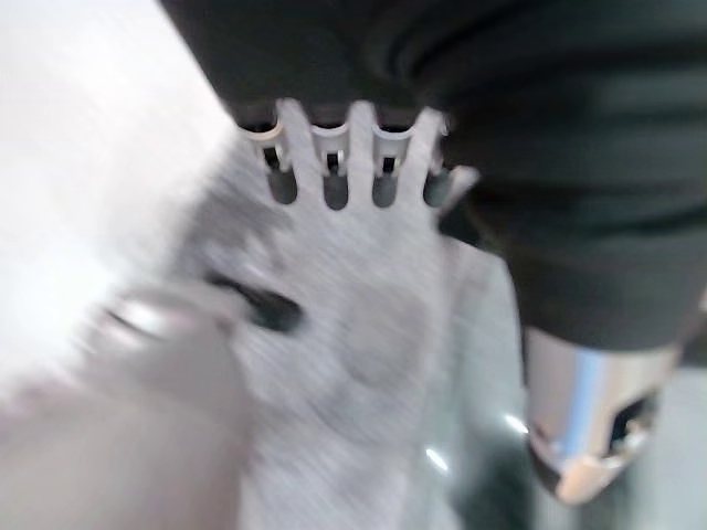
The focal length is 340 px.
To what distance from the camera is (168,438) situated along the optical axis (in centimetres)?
19.1

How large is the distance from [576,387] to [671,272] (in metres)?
0.043

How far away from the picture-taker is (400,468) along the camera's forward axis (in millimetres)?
781

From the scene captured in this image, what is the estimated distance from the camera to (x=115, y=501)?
14.7 centimetres

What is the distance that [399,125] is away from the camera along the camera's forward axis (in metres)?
0.121

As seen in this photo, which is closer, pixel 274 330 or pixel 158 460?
pixel 158 460

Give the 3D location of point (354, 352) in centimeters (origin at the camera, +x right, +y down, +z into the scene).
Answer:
(-1.5, 14.3, 72.8)

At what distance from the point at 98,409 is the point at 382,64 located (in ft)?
0.695

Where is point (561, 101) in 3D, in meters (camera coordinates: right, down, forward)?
(0.024, -0.022, 0.042)

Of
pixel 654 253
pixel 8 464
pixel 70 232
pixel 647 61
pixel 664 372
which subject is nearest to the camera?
pixel 647 61

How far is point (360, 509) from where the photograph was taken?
0.766 metres

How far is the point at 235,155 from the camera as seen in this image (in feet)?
2.121

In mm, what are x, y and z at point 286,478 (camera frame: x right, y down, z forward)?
(-154, 401, 718)

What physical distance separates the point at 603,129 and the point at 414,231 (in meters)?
0.713

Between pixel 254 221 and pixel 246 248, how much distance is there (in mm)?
55

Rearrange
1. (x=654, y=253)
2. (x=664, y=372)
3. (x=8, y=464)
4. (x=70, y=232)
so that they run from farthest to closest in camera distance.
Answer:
1. (x=70, y=232)
2. (x=8, y=464)
3. (x=664, y=372)
4. (x=654, y=253)

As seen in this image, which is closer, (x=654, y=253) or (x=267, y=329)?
(x=654, y=253)

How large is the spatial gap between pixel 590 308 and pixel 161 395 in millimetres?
235

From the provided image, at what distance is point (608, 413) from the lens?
0.100 meters

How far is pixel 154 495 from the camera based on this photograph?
0.531ft

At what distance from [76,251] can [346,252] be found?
47.7 cm

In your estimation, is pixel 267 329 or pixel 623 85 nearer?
pixel 623 85

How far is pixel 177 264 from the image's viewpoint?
2.101ft
